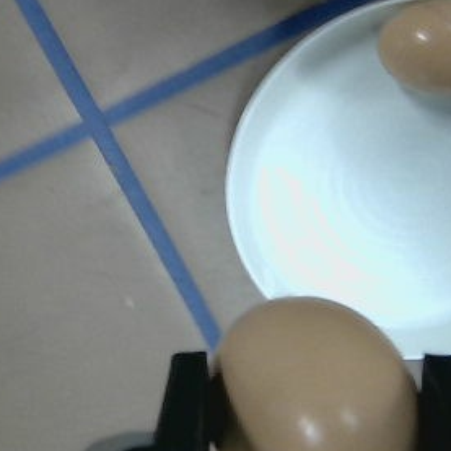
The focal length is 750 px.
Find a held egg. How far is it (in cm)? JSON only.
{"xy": [316, 411], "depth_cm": 13.6}
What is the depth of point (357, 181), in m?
0.357
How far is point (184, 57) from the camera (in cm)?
34.6
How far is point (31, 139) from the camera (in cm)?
35.6
